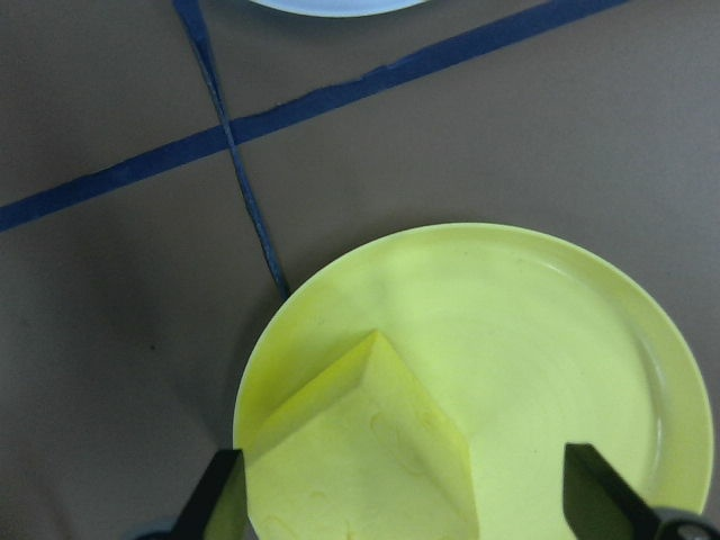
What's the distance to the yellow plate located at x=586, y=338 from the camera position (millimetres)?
Somewhere near 222 millimetres.
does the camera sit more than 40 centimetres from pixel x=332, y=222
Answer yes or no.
no
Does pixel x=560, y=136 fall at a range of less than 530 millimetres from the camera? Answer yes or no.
yes
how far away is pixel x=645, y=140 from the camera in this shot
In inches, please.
Approximately 8.3 inches.
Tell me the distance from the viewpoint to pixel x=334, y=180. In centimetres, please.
The depth is 22.6 centimetres.
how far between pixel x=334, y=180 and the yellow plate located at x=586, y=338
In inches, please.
It comes to 5.0 inches.
